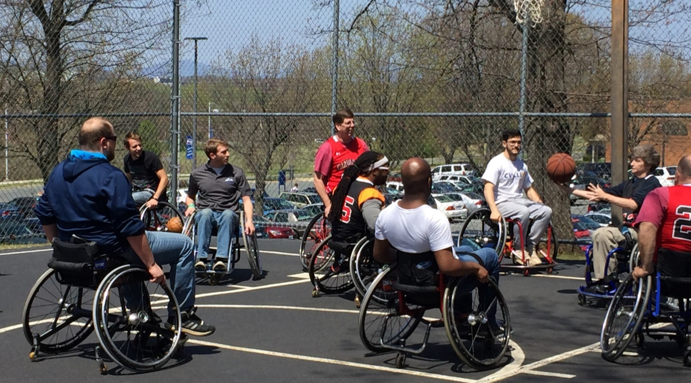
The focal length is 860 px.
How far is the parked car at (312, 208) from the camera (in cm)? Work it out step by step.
Edge pixels: (303, 209), (321, 202)
Actual size ≈ 30.7 cm
Apparent size = √((321 - 303)² + (209 - 202)²) = 19 px
Depth = focal length × actual size / apparent size = 860 × 30.7 / 19 = 1389.6 cm
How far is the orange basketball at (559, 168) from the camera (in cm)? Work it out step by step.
Edge pixels: (560, 152), (560, 184)
Actual size ≈ 30.6 cm
Apparent size = 184 - 152 = 32 px
Depth = focal length × actual size / apparent size = 860 × 30.6 / 32 = 822.4 cm
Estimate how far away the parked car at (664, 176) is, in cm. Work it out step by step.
Edge pixels: (653, 172), (675, 172)
Actual size ≈ 29.9 cm
Apparent size = 675 - 653 = 22 px
Depth = focal length × actual size / apparent size = 860 × 29.9 / 22 = 1168.8 cm
